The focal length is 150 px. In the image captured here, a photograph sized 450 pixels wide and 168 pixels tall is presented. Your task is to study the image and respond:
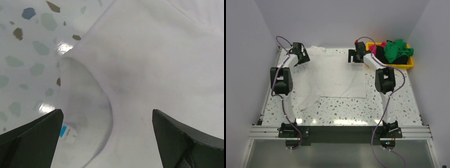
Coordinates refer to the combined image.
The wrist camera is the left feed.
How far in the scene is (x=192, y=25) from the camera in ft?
0.628

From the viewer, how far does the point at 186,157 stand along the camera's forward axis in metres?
0.078

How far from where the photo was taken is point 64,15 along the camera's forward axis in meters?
0.177

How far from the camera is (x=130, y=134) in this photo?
0.671 ft

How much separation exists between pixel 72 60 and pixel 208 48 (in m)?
0.173

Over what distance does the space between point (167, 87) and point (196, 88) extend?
0.133ft

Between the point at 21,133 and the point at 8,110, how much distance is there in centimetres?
12.5

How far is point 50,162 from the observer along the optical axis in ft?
0.391

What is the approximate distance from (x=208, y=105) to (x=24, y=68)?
0.242 m

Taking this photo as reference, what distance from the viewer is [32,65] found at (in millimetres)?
182

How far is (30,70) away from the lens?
182 millimetres

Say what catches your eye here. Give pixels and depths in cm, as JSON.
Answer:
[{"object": "small blue label", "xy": [66, 131], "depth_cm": 19.6}]

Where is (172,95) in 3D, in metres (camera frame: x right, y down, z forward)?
(0.081, 0.015, 0.202)

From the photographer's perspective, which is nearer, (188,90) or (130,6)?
(130,6)

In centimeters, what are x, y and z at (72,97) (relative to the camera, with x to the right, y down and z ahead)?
(-4.9, 1.7, 19.1)

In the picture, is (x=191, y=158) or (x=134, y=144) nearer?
(x=191, y=158)

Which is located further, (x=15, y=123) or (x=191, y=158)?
(x=15, y=123)

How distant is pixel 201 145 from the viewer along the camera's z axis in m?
0.065
